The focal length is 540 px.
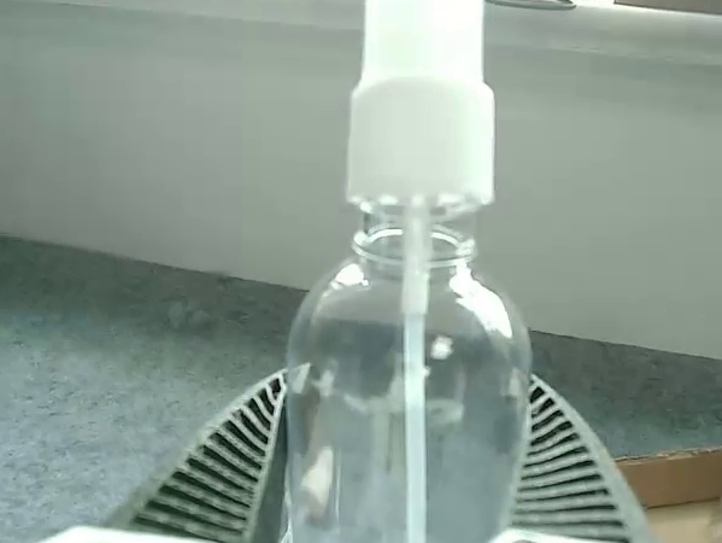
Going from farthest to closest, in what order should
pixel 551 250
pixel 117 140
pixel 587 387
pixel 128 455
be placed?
pixel 117 140, pixel 551 250, pixel 587 387, pixel 128 455

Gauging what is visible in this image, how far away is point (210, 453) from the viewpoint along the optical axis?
0.097m

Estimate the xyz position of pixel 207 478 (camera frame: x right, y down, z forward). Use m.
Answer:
(-0.026, 0.035, 0.092)

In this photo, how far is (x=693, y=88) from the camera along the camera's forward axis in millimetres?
387

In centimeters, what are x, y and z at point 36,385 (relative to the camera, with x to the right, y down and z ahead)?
(-23.4, 8.2, 39.9)

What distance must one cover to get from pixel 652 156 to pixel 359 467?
0.405m

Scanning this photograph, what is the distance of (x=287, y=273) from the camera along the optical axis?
53.8 cm

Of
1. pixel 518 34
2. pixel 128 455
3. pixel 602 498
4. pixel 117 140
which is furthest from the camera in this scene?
pixel 117 140

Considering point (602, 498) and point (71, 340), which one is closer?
point (602, 498)

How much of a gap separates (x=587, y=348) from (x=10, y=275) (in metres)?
0.542

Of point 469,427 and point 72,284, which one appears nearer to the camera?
point 469,427

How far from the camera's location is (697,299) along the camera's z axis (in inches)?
17.68

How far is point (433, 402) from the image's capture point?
94mm

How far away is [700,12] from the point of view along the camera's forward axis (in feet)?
1.162

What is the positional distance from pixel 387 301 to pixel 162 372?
1.202ft

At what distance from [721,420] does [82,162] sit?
600 mm

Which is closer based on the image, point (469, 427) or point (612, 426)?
point (469, 427)

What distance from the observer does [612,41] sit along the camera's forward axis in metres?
0.372

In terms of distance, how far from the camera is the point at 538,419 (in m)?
0.104

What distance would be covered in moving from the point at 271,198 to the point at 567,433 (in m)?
0.439

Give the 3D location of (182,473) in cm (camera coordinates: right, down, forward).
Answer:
(-3.0, 3.4, 9.2)

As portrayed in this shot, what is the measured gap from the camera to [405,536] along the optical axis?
9.8cm

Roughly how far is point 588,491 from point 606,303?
422 millimetres
